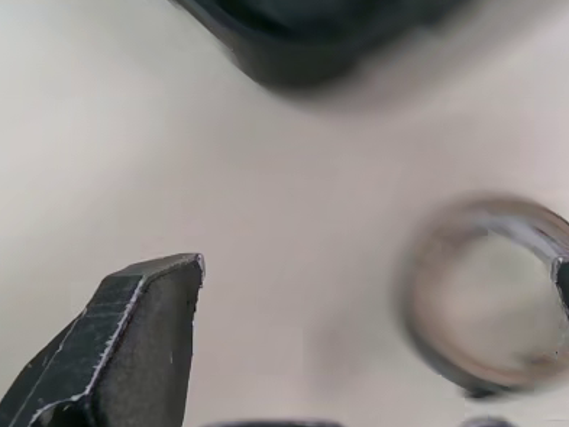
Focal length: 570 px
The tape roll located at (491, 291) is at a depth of 0.159 meters.
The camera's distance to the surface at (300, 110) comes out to 0.191 meters.
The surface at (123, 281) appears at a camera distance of 0.079 meters.
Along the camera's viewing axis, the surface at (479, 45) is 0.194 meters out.
